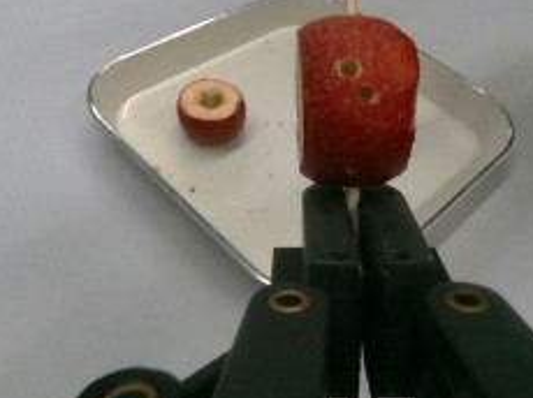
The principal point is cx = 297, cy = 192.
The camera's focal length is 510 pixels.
Identify the red fruit chunk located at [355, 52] and give its position relative to the camera as x, y, z in inches, using the axes x right, y down, z forward. Answer: (0.4, -1.0, 3.4)
